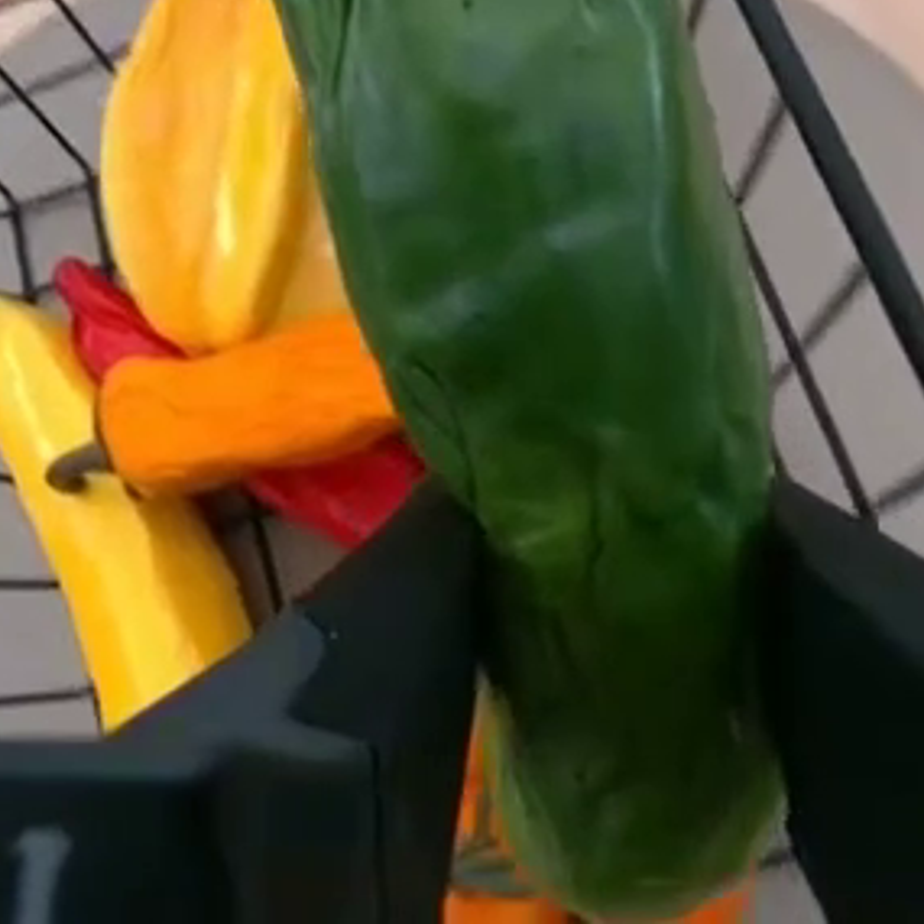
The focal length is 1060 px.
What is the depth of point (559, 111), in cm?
7.9
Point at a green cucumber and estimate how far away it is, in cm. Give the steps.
Position in the image: (523, 277)
Endpoints: (377, 355), (747, 259)
Size in the image = √((747 - 377)² + (355 - 259)²) = 382 px
Physical size ≈ 3.2 cm
Distance from the camera = focal length · physical size / size in the image = 1060 · 3.2 / 382 = 8.9 cm
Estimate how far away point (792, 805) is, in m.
0.087
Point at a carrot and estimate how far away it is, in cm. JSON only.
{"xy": [251, 406], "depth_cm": 22.4}
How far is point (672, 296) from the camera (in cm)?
8.3
